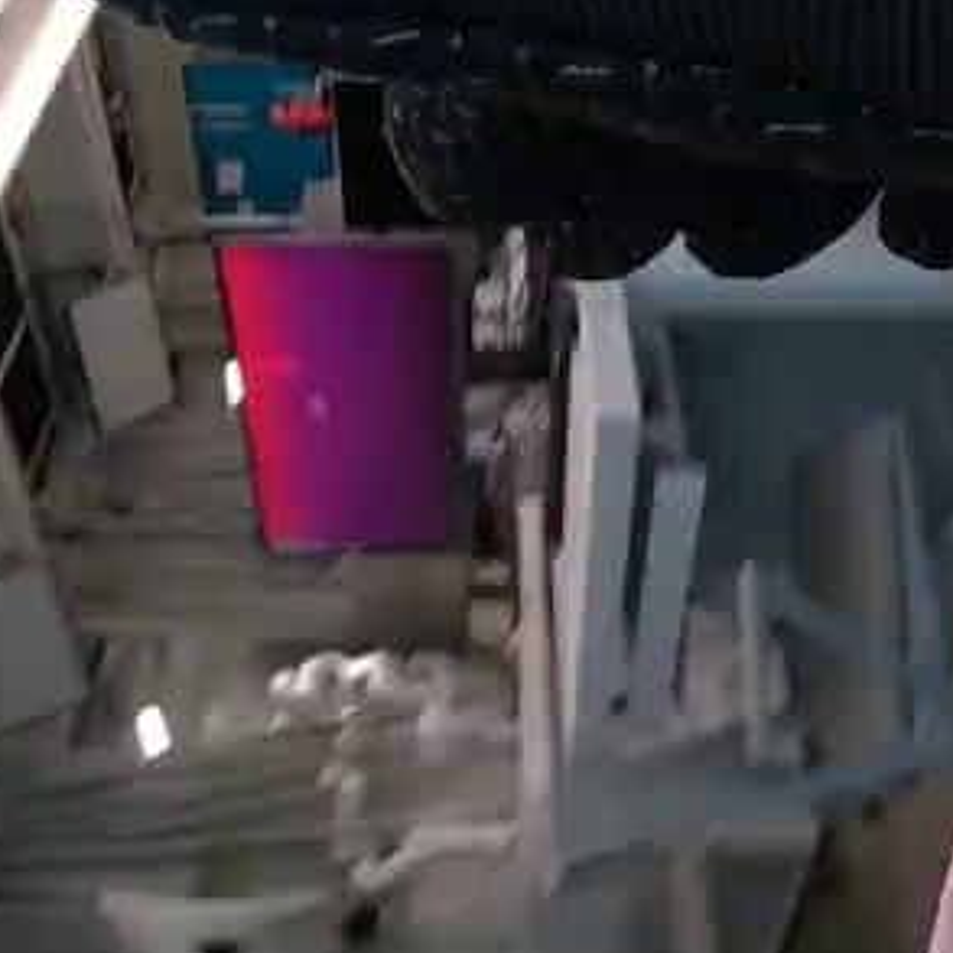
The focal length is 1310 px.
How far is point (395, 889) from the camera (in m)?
4.246
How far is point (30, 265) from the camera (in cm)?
544.8
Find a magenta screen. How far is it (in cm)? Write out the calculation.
Pixel: (343, 388)
Edges: (242, 393), (463, 393)
Apparent size = 463 - 242 = 221 px
True size ≈ 31.9 cm
Depth = focal length × true size / apparent size = 1310 × 31.9 / 221 = 189.1 cm
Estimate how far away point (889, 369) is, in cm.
179.7
